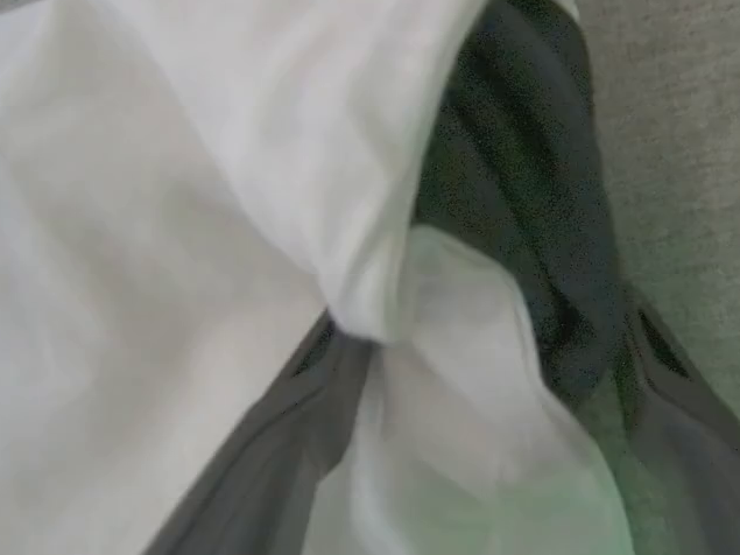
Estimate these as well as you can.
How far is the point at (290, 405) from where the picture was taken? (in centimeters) 8.2 centimetres
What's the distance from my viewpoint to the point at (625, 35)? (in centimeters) 9.0 centimetres
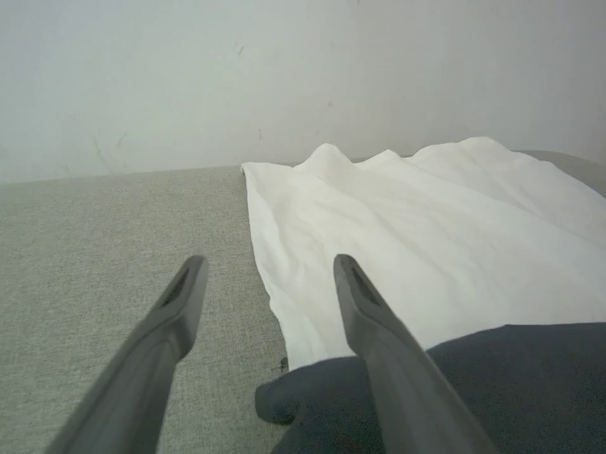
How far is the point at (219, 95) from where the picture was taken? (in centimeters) 48.6 centimetres
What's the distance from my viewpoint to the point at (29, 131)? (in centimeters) 43.2 centimetres
